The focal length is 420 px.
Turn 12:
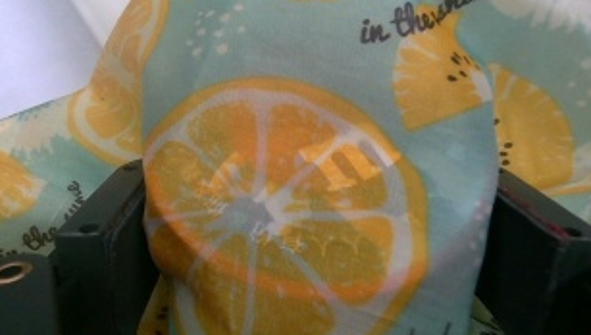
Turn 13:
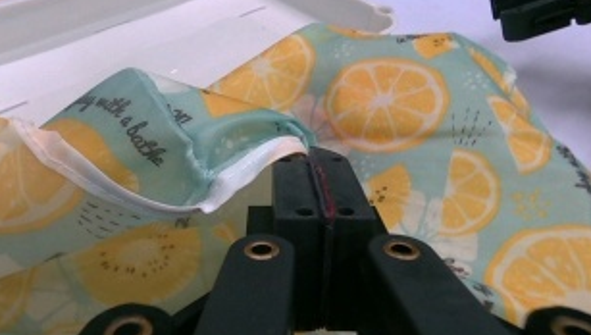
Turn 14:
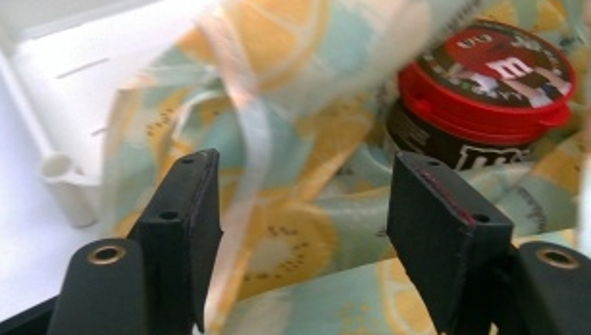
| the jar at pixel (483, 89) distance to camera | 156 mm |
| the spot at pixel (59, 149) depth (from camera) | 215 mm |
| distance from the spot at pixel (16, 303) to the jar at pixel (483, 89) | 203 mm |
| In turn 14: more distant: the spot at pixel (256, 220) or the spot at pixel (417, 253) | the spot at pixel (256, 220) |
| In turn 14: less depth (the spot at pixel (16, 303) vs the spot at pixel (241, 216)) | the spot at pixel (241, 216) |
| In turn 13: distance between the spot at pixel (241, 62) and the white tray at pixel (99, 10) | 133 mm |
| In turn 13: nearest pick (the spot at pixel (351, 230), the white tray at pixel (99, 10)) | the spot at pixel (351, 230) |
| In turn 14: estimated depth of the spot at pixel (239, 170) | 123 mm |
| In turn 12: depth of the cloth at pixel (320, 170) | 71 mm |
